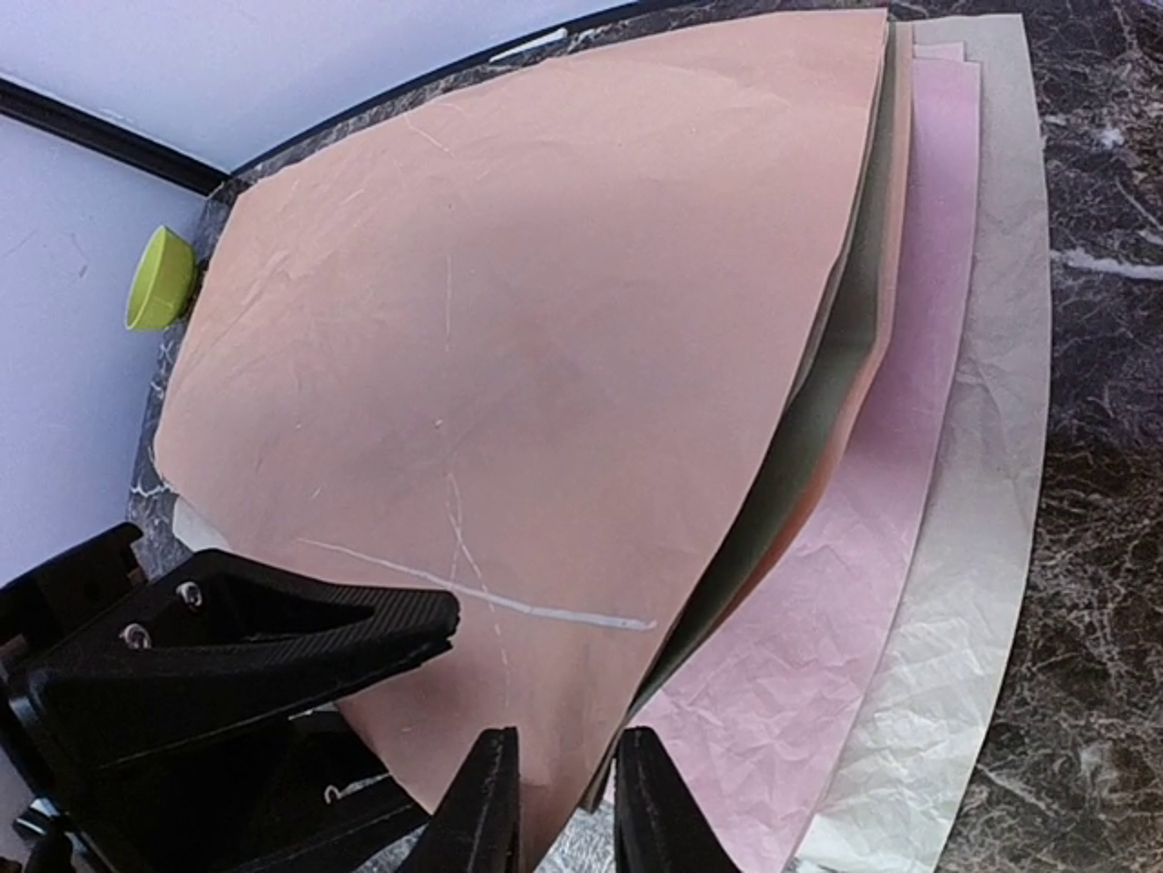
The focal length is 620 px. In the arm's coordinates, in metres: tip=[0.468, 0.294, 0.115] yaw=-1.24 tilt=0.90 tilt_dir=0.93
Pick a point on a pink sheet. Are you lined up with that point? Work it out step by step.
Pink sheet: at (753, 719)
Where the gripper would land if lowered straight down: (755, 682)
Offset right in the picture ≈ 0.000 m
Offset up in the picture ≈ -0.012 m
Picture right, in the arm's axes = (cos(yaw), sin(yaw)) = (cos(-1.24), sin(-1.24)) = (0.325, -0.946)
Picture up, in the arm's axes = (-sin(yaw), cos(yaw)) = (0.946, 0.325)
Move = offset right × picture right + offset up × picture up = 0.000 × (0.325, -0.946) + (-0.012) × (0.946, 0.325) = (-0.011, -0.004) m
Goal = tip + move = (0.468, 0.294) + (-0.011, -0.004) = (0.457, 0.290) m
Length of the move = √((-0.011)² + (-0.004)²) = 0.012 m
Lined up (within 0.02 m)? 0.012 < 0.02, so yes
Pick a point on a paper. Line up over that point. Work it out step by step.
Paper: at (911, 753)
Where the gripper would land if lowered straight down: (755, 682)
Offset right in the picture ≈ 0.047 m
Offset up in the picture ≈ -0.023 m
Picture right, in the arm's axes = (cos(yaw), sin(yaw)) = (cos(-1.24), sin(-1.24)) = (0.325, -0.946)
Picture up, in the arm's axes = (-sin(yaw), cos(yaw)) = (0.946, 0.325)
Move = offset right × picture right + offset up × picture up = 0.047 × (0.325, -0.946) + (-0.023) × (0.946, 0.325) = (-0.006, -0.052) m
Goal = tip + move = (0.468, 0.294) + (-0.006, -0.052) = (0.462, 0.242) m
Length of the move = √((-0.006)² + (-0.052)²) = 0.052 m
Lined up already (within 0.02 m)? 0.052 ≥ 0.02, so no
